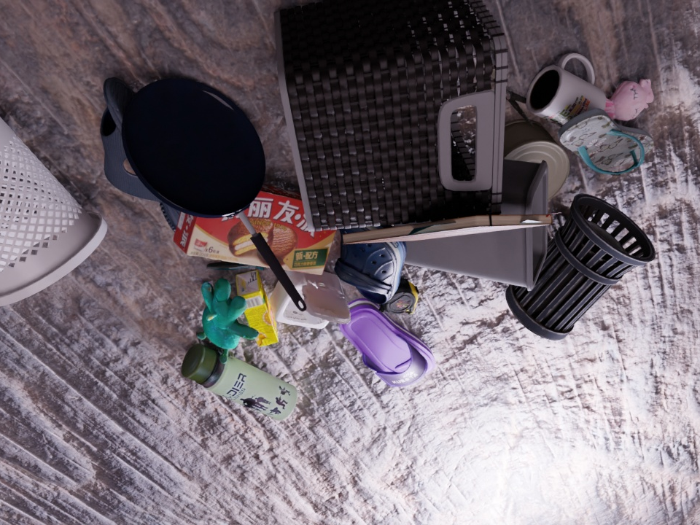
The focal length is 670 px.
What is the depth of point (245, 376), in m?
1.229
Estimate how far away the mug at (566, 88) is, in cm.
99.8
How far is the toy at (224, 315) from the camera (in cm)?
113.7
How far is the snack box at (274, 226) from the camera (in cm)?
99.8
